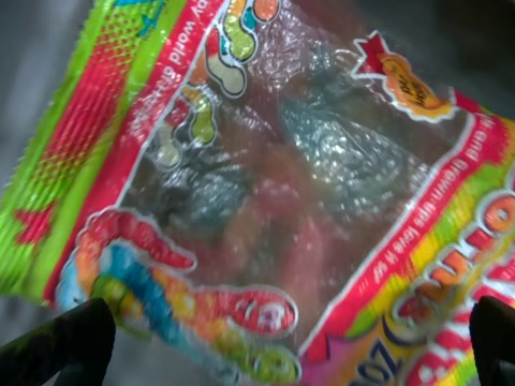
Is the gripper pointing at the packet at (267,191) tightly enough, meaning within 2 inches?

yes

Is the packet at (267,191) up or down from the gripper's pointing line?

It's up in the gripper's frame.

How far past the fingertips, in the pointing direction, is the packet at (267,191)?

0.015 meters or so.

